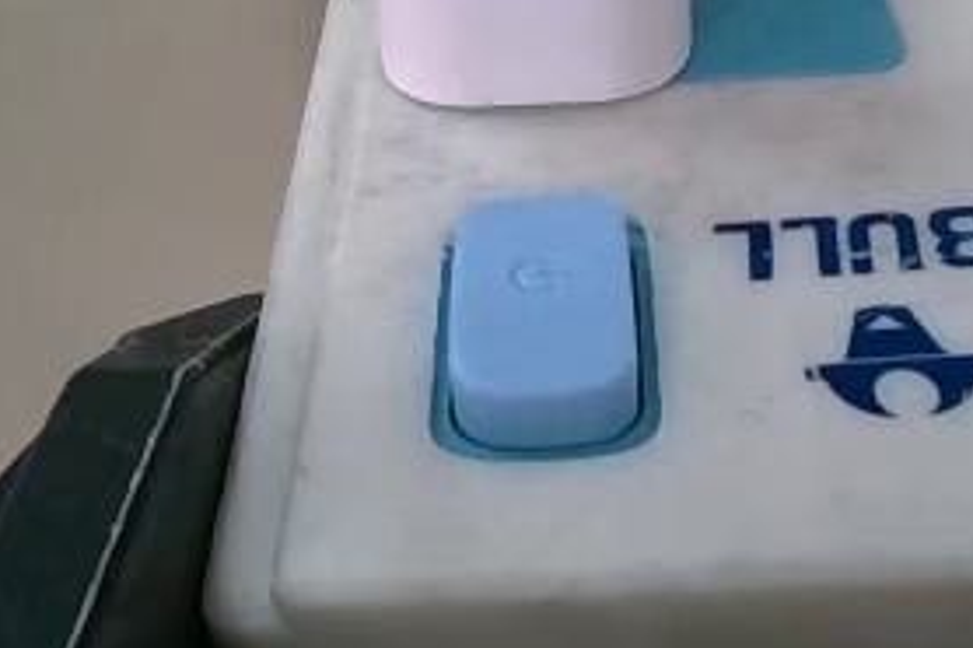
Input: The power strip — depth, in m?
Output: Close to 0.070 m.
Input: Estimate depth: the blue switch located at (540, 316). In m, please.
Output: About 0.077 m.
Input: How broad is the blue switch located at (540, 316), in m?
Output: Just about 0.010 m.
